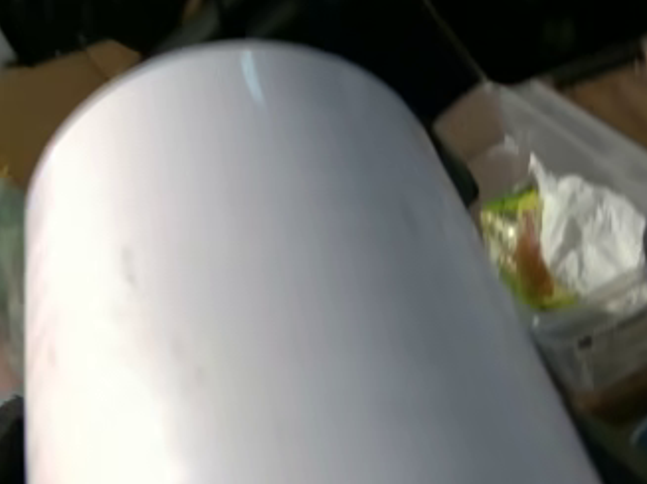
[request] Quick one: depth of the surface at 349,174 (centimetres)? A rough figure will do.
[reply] About 9 cm.
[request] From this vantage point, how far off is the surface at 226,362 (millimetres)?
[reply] About 69 mm.
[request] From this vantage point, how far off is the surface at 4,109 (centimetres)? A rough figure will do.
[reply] About 84 cm.
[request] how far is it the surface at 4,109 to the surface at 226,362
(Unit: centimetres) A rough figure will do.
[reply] About 90 cm.
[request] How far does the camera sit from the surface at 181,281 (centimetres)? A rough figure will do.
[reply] About 8 cm.
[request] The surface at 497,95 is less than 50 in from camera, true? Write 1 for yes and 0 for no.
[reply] 1
